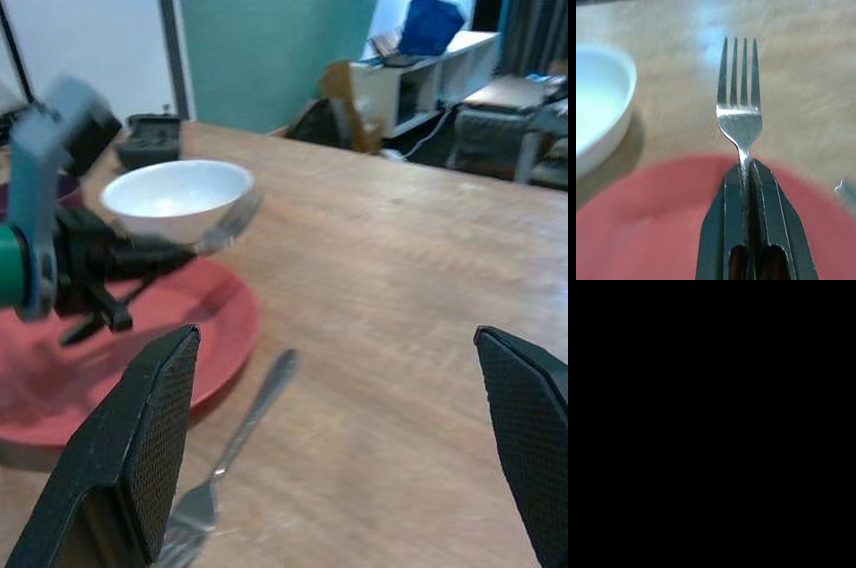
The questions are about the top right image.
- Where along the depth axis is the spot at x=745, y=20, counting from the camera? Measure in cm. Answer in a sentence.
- The spot at x=745, y=20 appears at a camera distance of 35.2cm.
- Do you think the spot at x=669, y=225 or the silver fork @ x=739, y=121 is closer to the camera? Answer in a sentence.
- Checking the spot at x=669, y=225 against the silver fork @ x=739, y=121, the one with less depth is the silver fork @ x=739, y=121.
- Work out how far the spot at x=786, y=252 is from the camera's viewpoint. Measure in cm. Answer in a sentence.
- In this image, the depth of the spot at x=786, y=252 is roughly 6.1cm.
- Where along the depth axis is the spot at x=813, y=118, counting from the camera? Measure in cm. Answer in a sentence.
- From where the picture was taken, the spot at x=813, y=118 is about 21.6cm away.
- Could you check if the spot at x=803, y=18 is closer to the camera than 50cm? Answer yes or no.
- Yes
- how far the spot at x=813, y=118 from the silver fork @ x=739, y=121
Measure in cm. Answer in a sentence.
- The straight-line distance between the spot at x=813, y=118 and the silver fork @ x=739, y=121 is 12.6cm.
